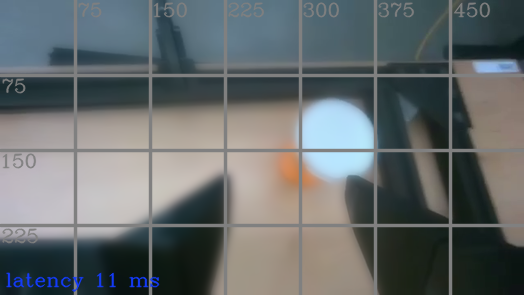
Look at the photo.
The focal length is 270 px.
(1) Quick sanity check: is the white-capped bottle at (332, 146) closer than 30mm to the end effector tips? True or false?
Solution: false
